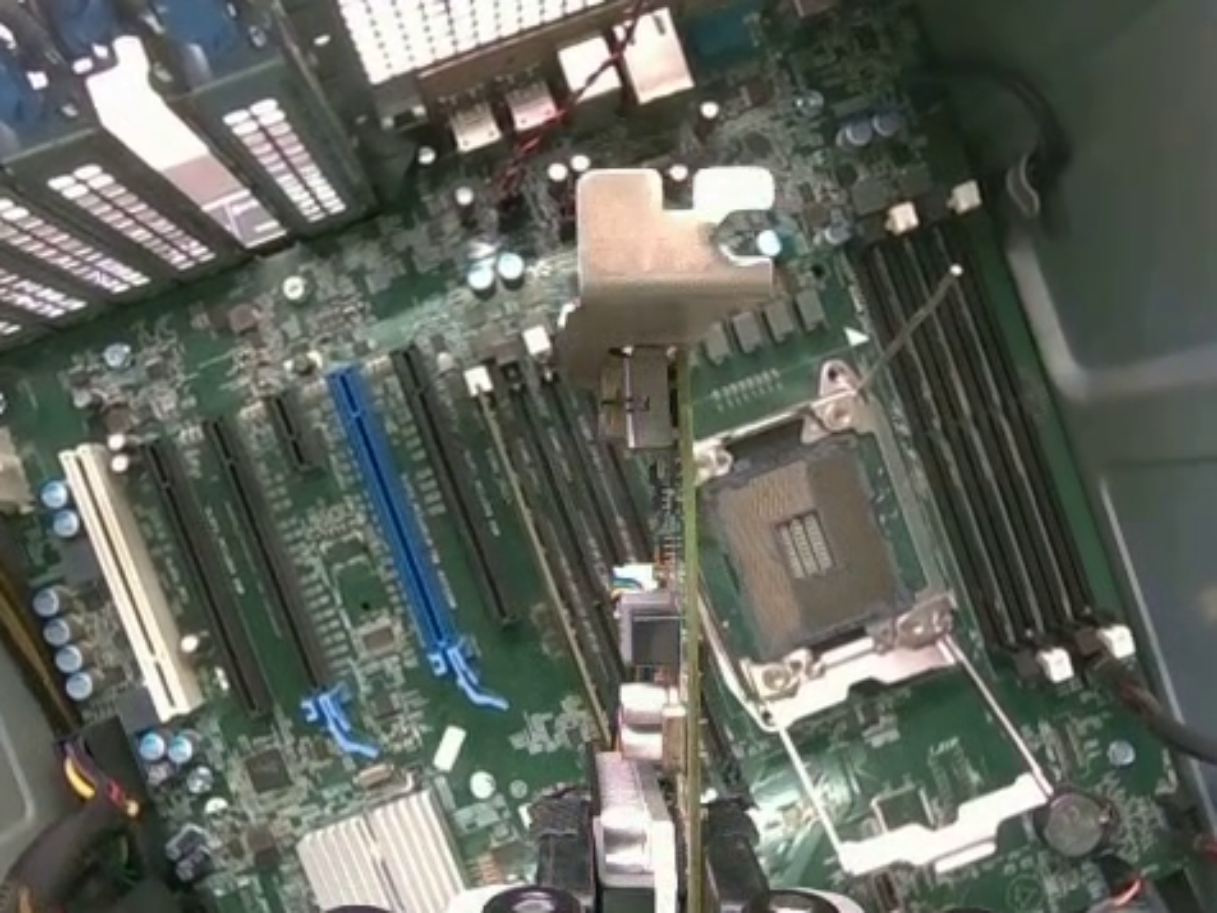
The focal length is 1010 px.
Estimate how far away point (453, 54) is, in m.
0.272
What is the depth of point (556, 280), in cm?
31.2
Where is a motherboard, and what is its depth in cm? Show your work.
Location: (338, 540)
Edges: (129, 733), (1052, 404)
Span in pixels = √((1052 − 129)² + (733 − 404)²) = 980 px
Real span ≈ 30.7 cm
Distance from the camera = focal length × real span / span in pixels = 1010 × 30.7 / 980 = 31.6 cm
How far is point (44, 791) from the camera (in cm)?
29.2
